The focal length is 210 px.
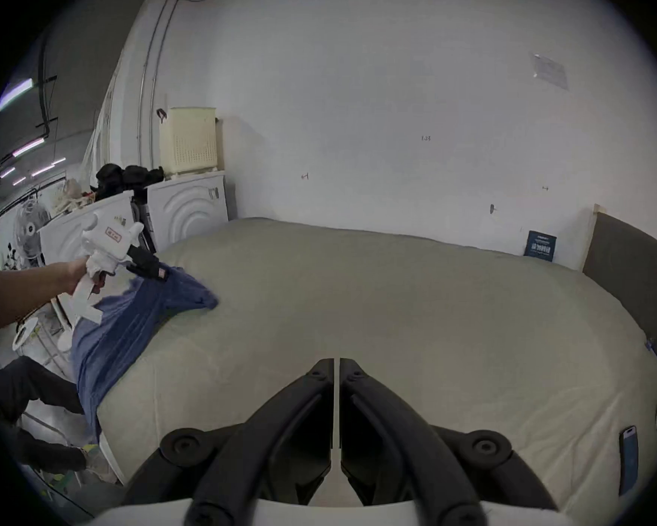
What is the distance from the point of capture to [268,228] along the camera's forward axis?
1.088m

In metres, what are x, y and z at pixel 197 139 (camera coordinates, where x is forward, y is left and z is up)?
(1.122, 0.900, 0.841)

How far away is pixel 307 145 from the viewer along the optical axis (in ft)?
3.513

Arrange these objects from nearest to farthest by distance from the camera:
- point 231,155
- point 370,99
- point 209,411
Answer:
point 209,411, point 370,99, point 231,155

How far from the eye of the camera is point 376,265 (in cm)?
65.0

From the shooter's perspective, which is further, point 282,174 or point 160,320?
point 282,174

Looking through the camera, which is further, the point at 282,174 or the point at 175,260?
the point at 282,174

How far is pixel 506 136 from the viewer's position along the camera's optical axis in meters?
0.603

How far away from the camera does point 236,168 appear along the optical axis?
1370 millimetres

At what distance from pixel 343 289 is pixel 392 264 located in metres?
0.220

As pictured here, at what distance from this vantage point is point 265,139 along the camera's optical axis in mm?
1171

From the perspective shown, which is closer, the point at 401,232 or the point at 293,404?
the point at 293,404

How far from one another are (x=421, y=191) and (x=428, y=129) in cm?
30.3

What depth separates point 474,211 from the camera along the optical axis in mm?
813

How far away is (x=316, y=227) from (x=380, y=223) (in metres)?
0.333

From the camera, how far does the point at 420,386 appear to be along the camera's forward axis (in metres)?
0.264

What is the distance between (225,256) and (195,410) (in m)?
0.608

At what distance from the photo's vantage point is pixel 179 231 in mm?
1056

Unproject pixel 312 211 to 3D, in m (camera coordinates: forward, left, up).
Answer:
(1.213, 0.093, 0.302)

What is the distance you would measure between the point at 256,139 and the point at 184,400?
142.9cm

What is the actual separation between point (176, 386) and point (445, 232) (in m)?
1.108

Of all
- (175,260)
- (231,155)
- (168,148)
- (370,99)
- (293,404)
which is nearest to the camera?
(293,404)

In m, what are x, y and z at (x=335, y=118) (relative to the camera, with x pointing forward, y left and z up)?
(0.941, -0.030, 0.746)
